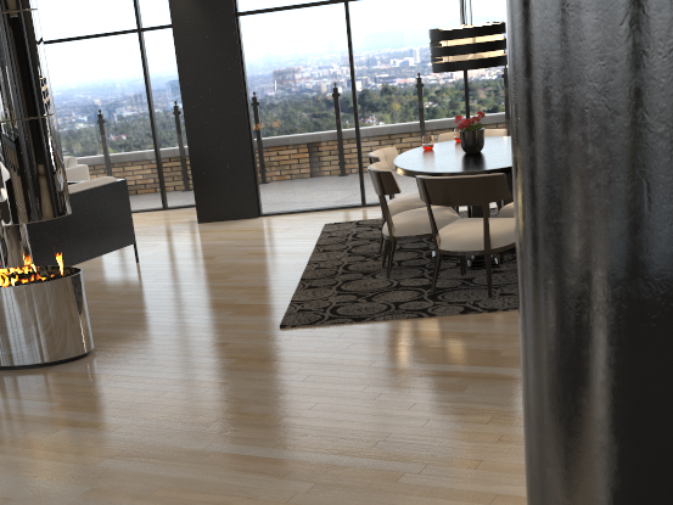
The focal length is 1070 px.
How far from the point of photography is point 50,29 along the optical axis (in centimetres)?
1245

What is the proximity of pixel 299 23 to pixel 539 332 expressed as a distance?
30.4ft

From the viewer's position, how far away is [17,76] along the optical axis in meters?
6.17

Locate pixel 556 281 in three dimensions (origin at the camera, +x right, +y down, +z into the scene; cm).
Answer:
(41, 6, 206)

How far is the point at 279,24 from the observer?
436 inches

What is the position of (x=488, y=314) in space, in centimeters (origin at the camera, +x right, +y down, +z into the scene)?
(93, 39, 669)

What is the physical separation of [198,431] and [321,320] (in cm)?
193

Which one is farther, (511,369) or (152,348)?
(152,348)

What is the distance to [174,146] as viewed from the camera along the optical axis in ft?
41.3

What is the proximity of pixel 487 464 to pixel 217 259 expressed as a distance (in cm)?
527

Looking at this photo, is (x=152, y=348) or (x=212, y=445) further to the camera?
(x=152, y=348)

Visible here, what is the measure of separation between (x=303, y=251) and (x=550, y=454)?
7206 mm

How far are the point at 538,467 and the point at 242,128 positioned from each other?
30.4ft

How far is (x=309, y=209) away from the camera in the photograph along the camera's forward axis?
1136 cm

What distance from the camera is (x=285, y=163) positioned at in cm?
1134

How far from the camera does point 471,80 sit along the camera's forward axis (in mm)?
11017

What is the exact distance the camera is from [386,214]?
7.77 m

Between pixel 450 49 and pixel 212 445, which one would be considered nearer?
pixel 212 445

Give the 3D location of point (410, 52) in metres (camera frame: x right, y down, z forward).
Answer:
(0.71, -1.94, 11.02)

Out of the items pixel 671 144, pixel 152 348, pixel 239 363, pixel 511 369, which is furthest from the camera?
pixel 152 348

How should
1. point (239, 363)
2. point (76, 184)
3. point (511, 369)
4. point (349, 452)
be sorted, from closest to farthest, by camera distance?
point (349, 452), point (511, 369), point (239, 363), point (76, 184)

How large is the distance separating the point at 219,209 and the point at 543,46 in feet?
31.2

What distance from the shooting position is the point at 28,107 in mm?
6224
